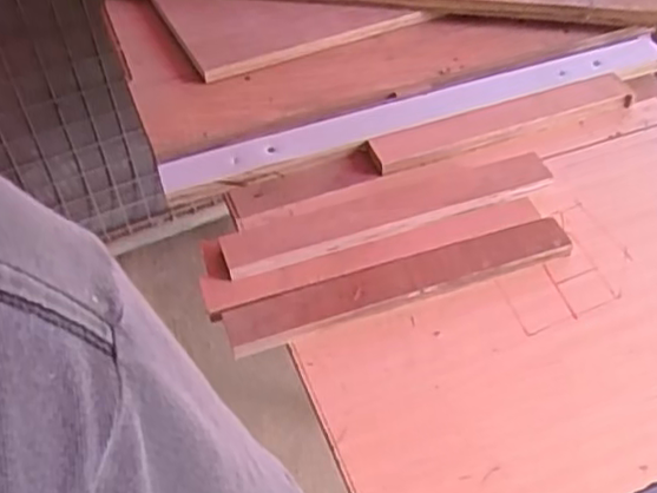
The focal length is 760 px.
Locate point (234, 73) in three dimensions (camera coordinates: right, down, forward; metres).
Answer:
(-0.114, -0.213, 0.966)

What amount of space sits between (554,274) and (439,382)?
6.81 inches

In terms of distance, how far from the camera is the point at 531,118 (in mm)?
875

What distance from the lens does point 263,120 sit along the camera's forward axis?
938 mm

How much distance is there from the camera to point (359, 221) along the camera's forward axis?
0.77m

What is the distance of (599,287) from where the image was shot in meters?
0.73

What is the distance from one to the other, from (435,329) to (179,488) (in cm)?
53.0

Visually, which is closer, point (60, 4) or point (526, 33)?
point (526, 33)

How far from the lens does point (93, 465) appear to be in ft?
0.55

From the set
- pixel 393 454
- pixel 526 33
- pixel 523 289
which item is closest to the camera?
pixel 393 454

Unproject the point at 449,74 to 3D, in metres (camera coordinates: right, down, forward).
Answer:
(0.155, -0.216, 0.963)

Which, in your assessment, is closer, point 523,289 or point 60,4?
point 523,289

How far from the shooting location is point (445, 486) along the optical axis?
0.61 metres

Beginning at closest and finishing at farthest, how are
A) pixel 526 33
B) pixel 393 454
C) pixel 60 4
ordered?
pixel 393 454 < pixel 526 33 < pixel 60 4

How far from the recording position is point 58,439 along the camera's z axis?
16.2 cm

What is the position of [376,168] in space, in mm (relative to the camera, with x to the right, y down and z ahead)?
(56, -88, 860)

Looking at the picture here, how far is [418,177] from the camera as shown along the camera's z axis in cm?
84.6

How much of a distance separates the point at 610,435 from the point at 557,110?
0.41 metres

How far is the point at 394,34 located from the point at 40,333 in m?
0.91

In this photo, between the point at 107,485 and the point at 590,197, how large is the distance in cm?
72.1

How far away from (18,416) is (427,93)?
80.9cm

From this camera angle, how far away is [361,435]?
65.0 cm
